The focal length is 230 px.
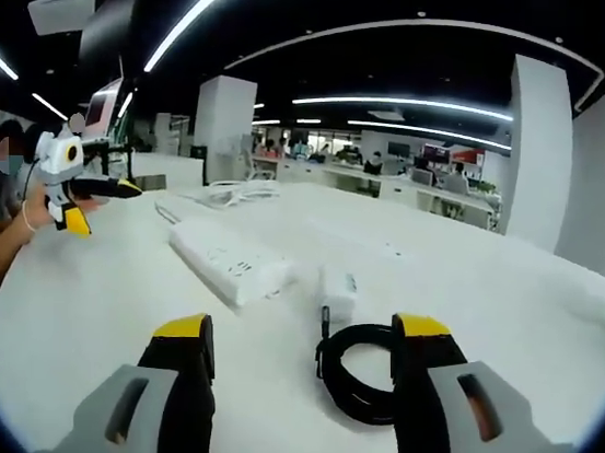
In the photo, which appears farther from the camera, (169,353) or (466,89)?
(466,89)

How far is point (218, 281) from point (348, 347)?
0.14 metres

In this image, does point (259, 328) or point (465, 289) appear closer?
point (259, 328)

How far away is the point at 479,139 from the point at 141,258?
5.62 m

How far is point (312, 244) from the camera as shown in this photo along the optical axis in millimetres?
392

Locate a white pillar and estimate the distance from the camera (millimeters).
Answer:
(222, 126), 3921 millimeters

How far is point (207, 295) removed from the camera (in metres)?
0.22

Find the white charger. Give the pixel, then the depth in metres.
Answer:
(336, 287), 0.202 metres

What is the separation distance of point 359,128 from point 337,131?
1.676ft

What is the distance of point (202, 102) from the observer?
3955mm

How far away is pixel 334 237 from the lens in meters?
0.43

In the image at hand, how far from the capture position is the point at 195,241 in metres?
0.28

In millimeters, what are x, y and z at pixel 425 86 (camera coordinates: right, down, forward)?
(2207, -2482, 3170)

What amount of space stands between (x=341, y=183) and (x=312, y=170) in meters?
0.45

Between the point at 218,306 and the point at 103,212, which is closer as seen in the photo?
the point at 218,306

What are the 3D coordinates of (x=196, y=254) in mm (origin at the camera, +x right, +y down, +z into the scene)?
(-130, 35, 262)

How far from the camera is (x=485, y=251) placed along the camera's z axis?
0.45m

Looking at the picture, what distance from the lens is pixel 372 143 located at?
15.660ft

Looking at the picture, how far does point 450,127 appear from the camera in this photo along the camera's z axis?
3999 mm
